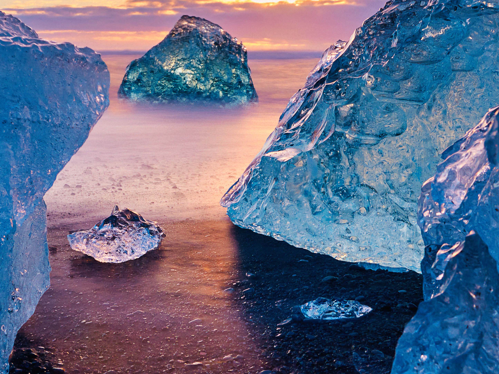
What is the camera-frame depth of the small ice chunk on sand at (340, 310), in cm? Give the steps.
Opposite edges: (300, 306), (371, 310)
True size parallel to the image plane ≈ 34.9 cm
Apparent size = √((371 − 300)² + (310 − 306)²) = 71 px
Focal length ≈ 670 px
Depth = focal length × true size ÷ apparent size = 670 × 34.9 ÷ 71 = 329.3 cm
